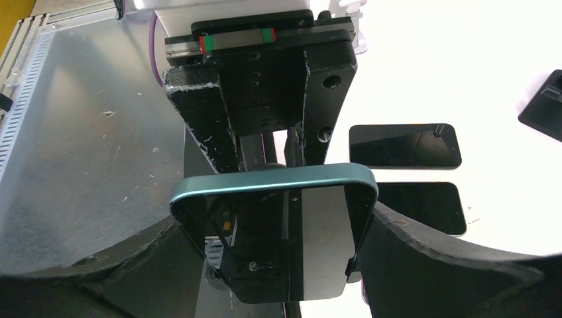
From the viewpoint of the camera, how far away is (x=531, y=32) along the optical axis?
479mm

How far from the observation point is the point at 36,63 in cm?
63.0

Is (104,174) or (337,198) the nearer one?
(337,198)

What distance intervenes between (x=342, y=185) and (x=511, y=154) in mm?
413

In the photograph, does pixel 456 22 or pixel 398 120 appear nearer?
pixel 398 120

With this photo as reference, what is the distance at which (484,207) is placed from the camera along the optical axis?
0.358 metres

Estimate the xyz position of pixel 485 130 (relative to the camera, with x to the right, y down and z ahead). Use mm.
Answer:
(293, -44, 407)

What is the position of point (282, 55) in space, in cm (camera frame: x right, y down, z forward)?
(0.0, -4.4, 11.8)

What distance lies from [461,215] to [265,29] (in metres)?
0.353

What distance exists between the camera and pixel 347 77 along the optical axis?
12.0 centimetres

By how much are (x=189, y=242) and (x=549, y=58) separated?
1.978 feet

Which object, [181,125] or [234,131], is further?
[181,125]

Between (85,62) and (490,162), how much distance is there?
0.774m

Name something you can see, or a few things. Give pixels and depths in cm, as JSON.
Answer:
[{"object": "metal shelf", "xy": [86, 153], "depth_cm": 49.8}, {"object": "phone", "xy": [274, 187], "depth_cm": 9.3}]

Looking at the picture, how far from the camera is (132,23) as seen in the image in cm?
65.6

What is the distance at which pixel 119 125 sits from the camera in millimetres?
516

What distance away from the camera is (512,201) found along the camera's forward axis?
35.7cm

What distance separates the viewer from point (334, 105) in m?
0.132
